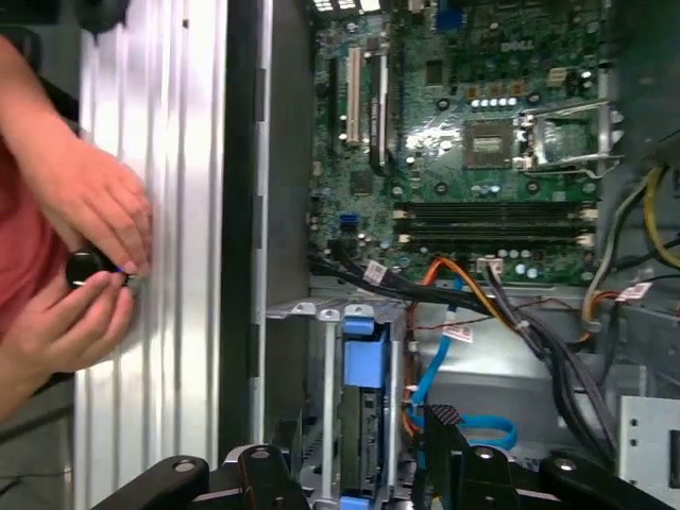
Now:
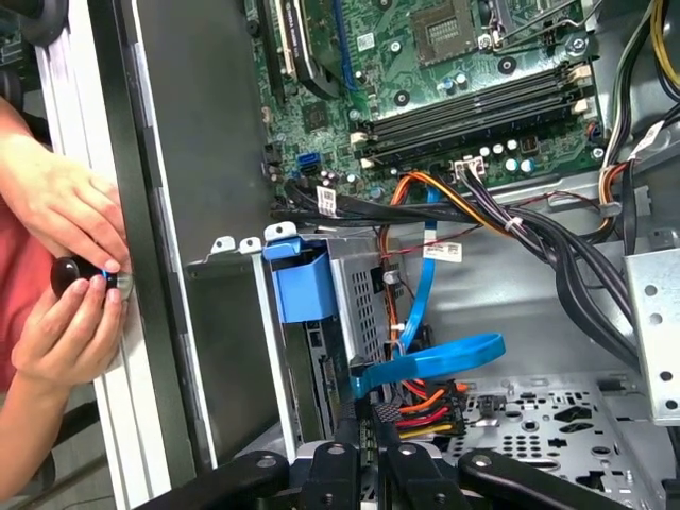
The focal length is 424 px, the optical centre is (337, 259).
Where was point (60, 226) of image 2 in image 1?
[89, 220]
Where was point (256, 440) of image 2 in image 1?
hidden
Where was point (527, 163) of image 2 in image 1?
[533, 270]
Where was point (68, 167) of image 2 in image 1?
[101, 160]
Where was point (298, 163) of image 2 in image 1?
[337, 219]
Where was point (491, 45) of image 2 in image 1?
[523, 168]
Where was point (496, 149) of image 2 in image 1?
[512, 253]
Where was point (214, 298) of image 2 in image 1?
hidden
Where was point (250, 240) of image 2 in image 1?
[330, 311]
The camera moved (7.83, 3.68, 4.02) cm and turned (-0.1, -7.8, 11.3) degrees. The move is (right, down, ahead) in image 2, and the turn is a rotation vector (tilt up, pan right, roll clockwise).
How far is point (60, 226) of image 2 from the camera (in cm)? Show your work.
In image 1: (89, 220)
Lens distortion: small
Without the rotation = (89, 220) rotated by (0.1, 7.8, -11.3) degrees = (158, 263)
Parallax in x = 158 - 60 = 98 px
Pixels from centre = 158 - 337 = -179 px
Depth = (focal length * move right - pixels from centre * move ahead) / parallax = (424 * 7.83 - (-179) * 4.02) / 98 = (3319.92 - (-719.58)) / 98 = 4039.5 / 98 = 41.2 cm
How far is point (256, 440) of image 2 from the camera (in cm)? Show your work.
In image 1: hidden, so can't triangulate
Estimated depth ~ 25.6 cm
